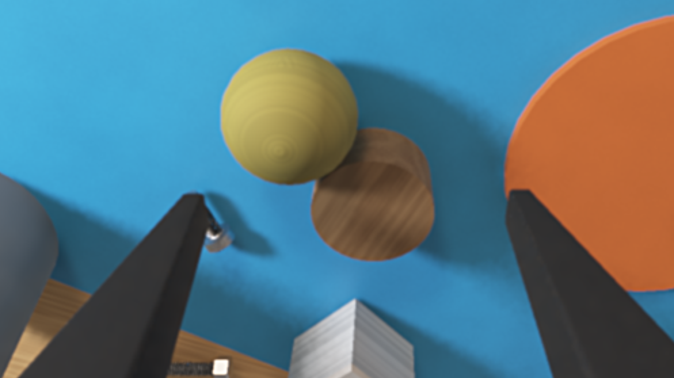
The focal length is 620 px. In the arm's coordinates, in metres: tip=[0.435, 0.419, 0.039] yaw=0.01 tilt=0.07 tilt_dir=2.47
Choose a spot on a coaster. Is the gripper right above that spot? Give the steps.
Coaster: at (665, 148)
Spot straight below the gripper: (362, 128)
Offset right in the picture ~ 0.098 m
Offset up in the picture ~ -0.004 m
Picture right, in the arm's axes = (cos(yaw), sin(yaw)) = (cos(0.01), sin(0.01)) = (1.000, 0.010)
Picture up, in the arm's axes = (-sin(yaw), cos(yaw)) = (-0.010, 1.000)
Move = offset right * picture right + offset up * picture up = 0.098 * (1.000, 0.010) + (-0.004) * (-0.010, 1.000) = (0.098, -0.003) m
Target = tip + move = (0.435, 0.419) + (0.098, -0.003) = (0.533, 0.416) m
Length of the move = sqrt(0.098**2 + (-0.003)**2) = 0.098 m
Lined up (within 0.02 m)? 0.098 >= 0.02, so no
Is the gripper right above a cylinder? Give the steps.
Cylinder: at (374, 198)
Spot straight below the gripper: (362, 128)
Offset right in the picture ~ 0.005 m
Offset up in the picture ~ -0.013 m
Picture right, in the arm's axes = (cos(yaw), sin(yaw)) = (cos(0.01), sin(0.01)) = (1.000, 0.010)
Picture up, in the arm's axes = (-sin(yaw), cos(yaw)) = (-0.010, 1.000)
Move = offset right * picture right + offset up * picture up = 0.005 * (1.000, 0.010) + (-0.013) * (-0.010, 1.000) = (0.005, -0.013) m
Target = tip + move = (0.435, 0.419) + (0.005, -0.013) = (0.440, 0.406) m
Length of the move = sqrt(0.005**2 + (-0.013)**2) = 0.014 m
Lined up (within 0.02 m)? 0.014 < 0.02, so yes
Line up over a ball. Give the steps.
Ball: at (289, 117)
Spot straight below the gripper: (362, 128)
Offset right in the picture ~ -0.017 m
Offset up in the picture ~ 0.024 m
Picture right, in the arm's axes = (cos(yaw), sin(yaw)) = (cos(0.01), sin(0.01)) = (1.000, 0.010)
Picture up, in the arm's axes = (-sin(yaw), cos(yaw)) = (-0.010, 1.000)
Move = offset right * picture right + offset up * picture up = -0.017 * (1.000, 0.010) + 0.024 * (-0.010, 1.000) = (-0.017, 0.024) m
Target = tip + move = (0.435, 0.419) + (-0.017, 0.024) = (0.418, 0.443) m
Length of the move = sqrt((-0.017)**2 + 0.024**2) = 0.029 m
Lined up before moving (within 0.02 m)? 0.029 >= 0.02, so no
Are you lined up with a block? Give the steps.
Block: at (351, 351)
Spot straight below the gripper: (362, 128)
Offset right in the picture ~ -0.003 m
Offset up in the picture ~ -0.074 m
Picture right, in the arm's axes = (cos(yaw), sin(yaw)) = (cos(0.01), sin(0.01)) = (1.000, 0.010)
Picture up, in the arm's axes = (-sin(yaw), cos(yaw)) = (-0.010, 1.000)
Move = offset right * picture right + offset up * picture up = -0.003 * (1.000, 0.010) + (-0.074) * (-0.010, 1.000) = (-0.002, -0.074) m
Target = tip + move = (0.435, 0.419) + (-0.002, -0.074) = (0.433, 0.345) m
Length of the move = sqrt((-0.002)**2 + (-0.074)**2) = 0.074 m
Lined up (within 0.02 m)? 0.074 >= 0.02, so no
